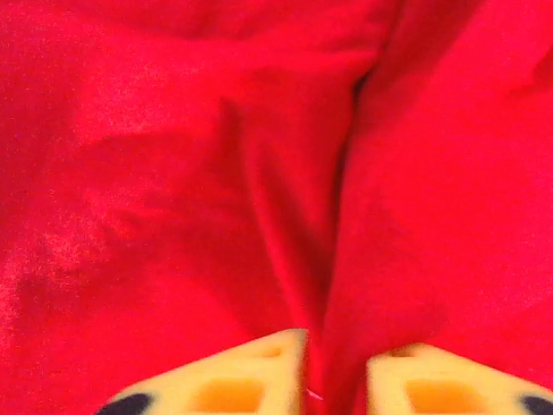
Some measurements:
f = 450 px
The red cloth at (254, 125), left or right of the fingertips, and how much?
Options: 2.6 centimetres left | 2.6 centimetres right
2.6 centimetres left
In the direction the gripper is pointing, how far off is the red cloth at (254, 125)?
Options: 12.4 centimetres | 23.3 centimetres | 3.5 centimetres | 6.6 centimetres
6.6 centimetres
